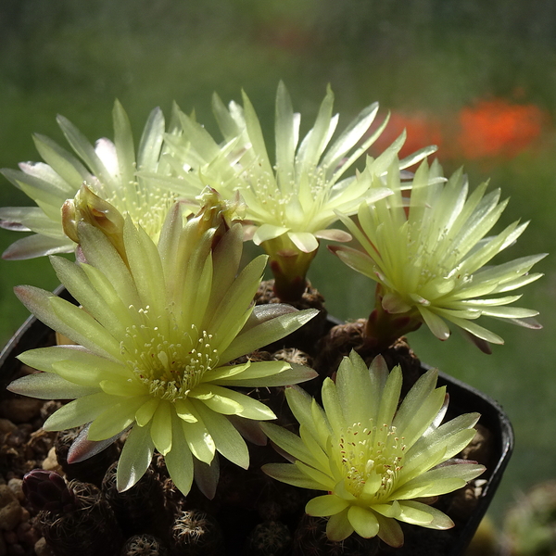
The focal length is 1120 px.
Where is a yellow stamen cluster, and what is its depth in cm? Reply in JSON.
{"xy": [371, 460], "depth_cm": 15.2}
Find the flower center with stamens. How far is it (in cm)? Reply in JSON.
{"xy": [169, 359], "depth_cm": 15.6}
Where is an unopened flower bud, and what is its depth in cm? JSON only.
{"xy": [48, 491], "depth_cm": 15.2}
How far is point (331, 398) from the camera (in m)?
0.15
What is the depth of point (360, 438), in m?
0.15
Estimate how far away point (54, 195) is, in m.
0.18
